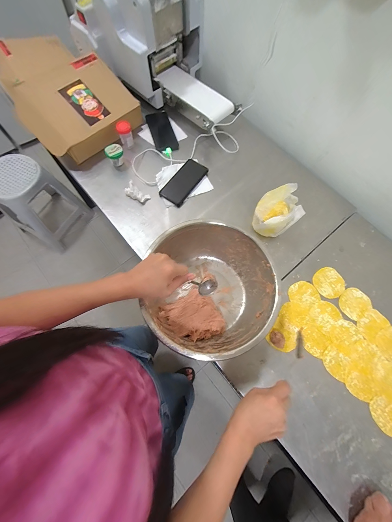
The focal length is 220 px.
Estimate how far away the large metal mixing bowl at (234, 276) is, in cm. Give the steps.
Opposite edges: (206, 220), (206, 361)
True span across the line of sight ≈ 32.6 cm
Apparent span = 361 − 220 = 141 px
Distance = focal length × true span / apparent span = 220 × 32.6 / 141 = 50.9 cm
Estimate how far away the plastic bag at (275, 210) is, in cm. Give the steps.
Opposite edges: (253, 229), (301, 205)
True span across the line of sight ≈ 14.2 cm
Apparent span = √((301 − 253)² + (229 − 205)²) = 54 px
Distance = focal length × true span / apparent span = 220 × 14.2 / 54 = 57.9 cm
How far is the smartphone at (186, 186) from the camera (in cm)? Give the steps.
Opposite edges: (199, 163), (168, 201)
True span across the line of sight ≈ 15.2 cm
Apparent span = √((199 − 168)² + (201 − 163)²) = 49 px
Distance = focal length × true span / apparent span = 220 × 15.2 / 49 = 68.2 cm
